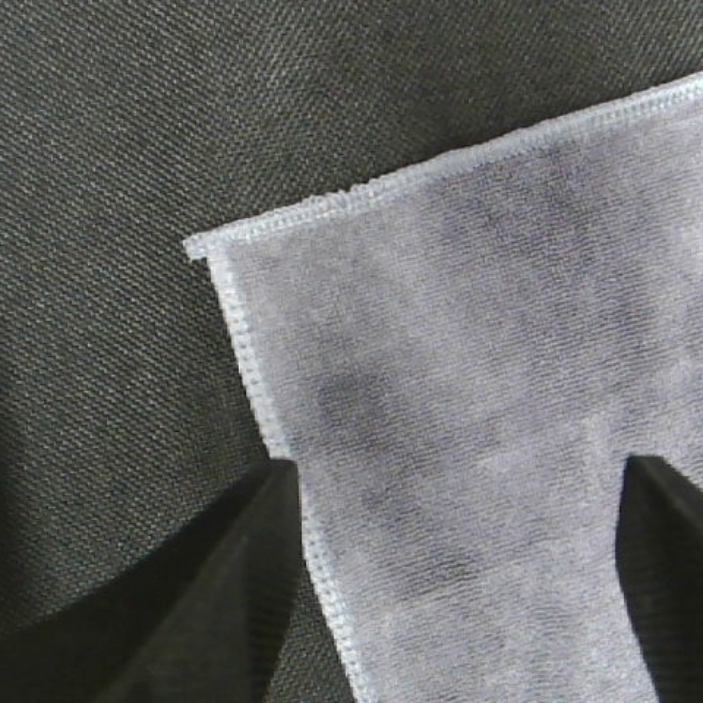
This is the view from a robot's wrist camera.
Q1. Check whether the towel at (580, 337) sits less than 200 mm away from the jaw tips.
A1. yes

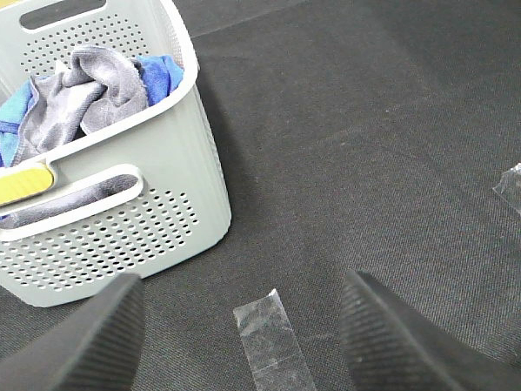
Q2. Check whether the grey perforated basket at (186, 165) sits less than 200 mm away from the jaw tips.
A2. no

